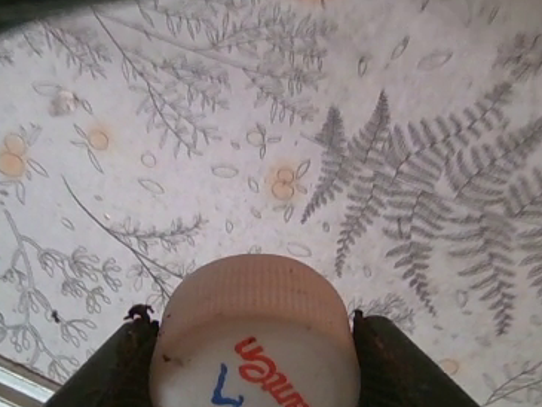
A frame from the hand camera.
how far is the pale cap @ (x=256, y=373) from the spot at pixel (x=496, y=186) in real life
Answer in inches.
=> 6.6 inches
Camera distance of the pale cap @ (x=256, y=373) in inches?
=> 3.5 inches
What's the distance to the spot at pixel (x=346, y=158) from the camera position in inches?
=> 8.9 inches
I'd like the distance from the camera to the spot at pixel (x=382, y=238). Answer in inches.
=> 9.4 inches
Which is closest to the camera between the spot at pixel (x=57, y=248) and the spot at pixel (x=153, y=330)?
=> The spot at pixel (x=153, y=330)
